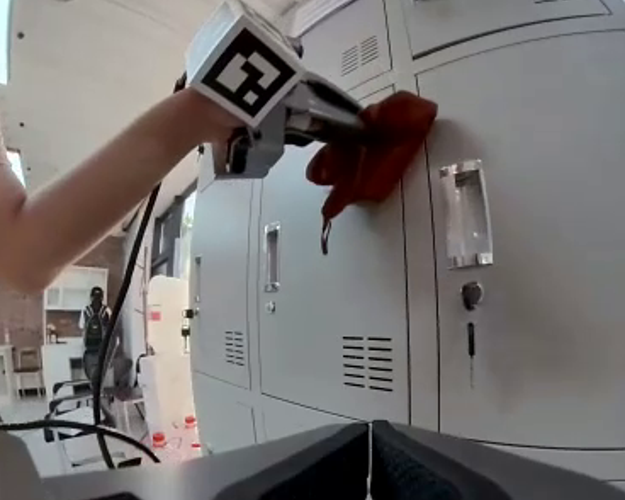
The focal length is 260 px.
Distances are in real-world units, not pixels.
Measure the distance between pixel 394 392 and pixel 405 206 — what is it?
199 millimetres

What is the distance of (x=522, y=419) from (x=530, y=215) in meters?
0.182

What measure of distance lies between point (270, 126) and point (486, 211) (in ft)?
0.684

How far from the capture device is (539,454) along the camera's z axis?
4.70 inches

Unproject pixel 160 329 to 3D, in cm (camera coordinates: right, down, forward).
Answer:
(-96.3, 45.3, 150.6)

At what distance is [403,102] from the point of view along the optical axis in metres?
0.242

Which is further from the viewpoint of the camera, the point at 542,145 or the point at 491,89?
the point at 491,89

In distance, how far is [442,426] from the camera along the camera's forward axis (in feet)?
0.616

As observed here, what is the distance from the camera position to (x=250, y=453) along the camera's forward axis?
0.237ft

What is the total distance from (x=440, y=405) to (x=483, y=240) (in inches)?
6.45

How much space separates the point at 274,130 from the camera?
9.10 inches

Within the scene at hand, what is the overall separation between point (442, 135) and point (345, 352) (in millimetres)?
269

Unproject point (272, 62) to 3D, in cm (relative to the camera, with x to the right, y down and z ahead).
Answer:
(-3.5, -14.1, 18.1)

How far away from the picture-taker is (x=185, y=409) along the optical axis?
130.9 cm

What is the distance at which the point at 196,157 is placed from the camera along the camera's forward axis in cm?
238.8

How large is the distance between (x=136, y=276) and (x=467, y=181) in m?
2.944

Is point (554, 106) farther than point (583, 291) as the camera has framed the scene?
Yes

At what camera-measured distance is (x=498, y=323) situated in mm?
176

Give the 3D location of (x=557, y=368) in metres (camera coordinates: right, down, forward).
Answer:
(0.194, 0.090, 0.132)

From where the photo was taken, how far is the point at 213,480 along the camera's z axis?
5.5 centimetres

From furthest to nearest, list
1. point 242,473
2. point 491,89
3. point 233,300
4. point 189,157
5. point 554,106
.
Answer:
point 189,157, point 233,300, point 491,89, point 554,106, point 242,473

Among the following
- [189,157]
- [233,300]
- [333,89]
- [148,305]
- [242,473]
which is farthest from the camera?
[189,157]

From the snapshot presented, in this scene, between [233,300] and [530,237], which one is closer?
[530,237]
